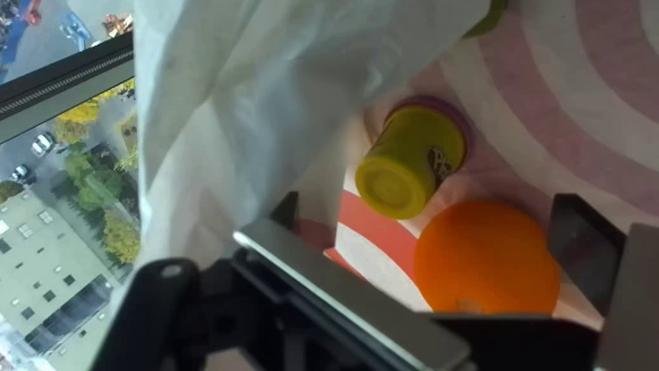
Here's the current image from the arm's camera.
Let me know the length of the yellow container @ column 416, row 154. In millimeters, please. It comes to about 67 millimeters.
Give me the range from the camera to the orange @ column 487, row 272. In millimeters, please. Its depth is about 231 millimeters.
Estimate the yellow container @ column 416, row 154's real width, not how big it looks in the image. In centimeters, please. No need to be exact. Maybe 4 centimeters.
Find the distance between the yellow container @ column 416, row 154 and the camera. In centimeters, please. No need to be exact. It's 22 centimeters away.
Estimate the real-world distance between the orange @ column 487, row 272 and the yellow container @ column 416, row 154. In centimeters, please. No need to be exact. approx 7 centimeters
